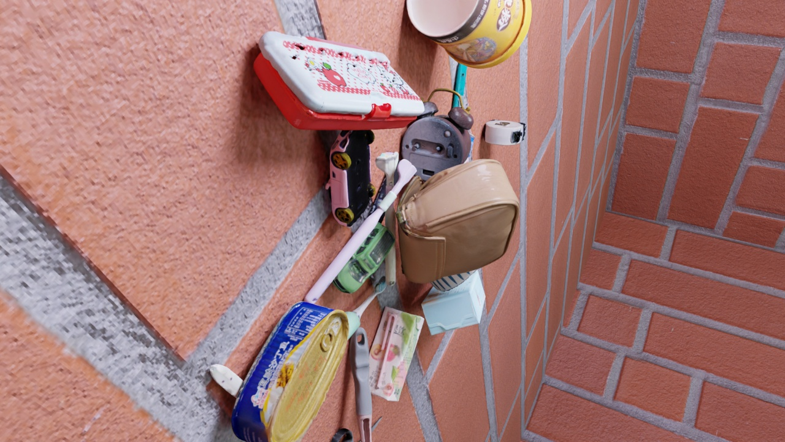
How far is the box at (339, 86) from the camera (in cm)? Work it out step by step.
Edges: (257, 75), (424, 103)
True span across the view: about 15.4 cm
Span in pixels = sqrt((424 - 257)^2 + (103 - 75)^2) = 169 px
Focal length: about 560 px
Depth = focal length * true span / span in pixels = 560 * 15.4 / 169 = 51.0 cm
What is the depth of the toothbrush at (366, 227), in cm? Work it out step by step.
Edges: (410, 162), (306, 301)
True span across the view: about 18.9 cm
Span in pixels = sqrt((410 - 306)^2 + (301 - 162)^2) = 174 px
Depth = focal length * true span / span in pixels = 560 * 18.9 / 174 = 60.8 cm
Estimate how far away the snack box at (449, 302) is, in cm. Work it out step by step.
Edges: (422, 310), (485, 295)
True span across the view: about 10.1 cm
Span in pixels = sqrt((485 - 422)^2 + (310 - 295)^2) = 65 px
Depth = focal length * true span / span in pixels = 560 * 10.1 / 65 = 87.0 cm
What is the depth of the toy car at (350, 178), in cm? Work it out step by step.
Edges: (348, 130), (350, 225)
True span across the view: about 9.8 cm
Span in pixels = sqrt((350 - 348)^2 + (225 - 130)^2) = 95 px
Depth = focal length * true span / span in pixels = 560 * 9.8 / 95 = 57.8 cm
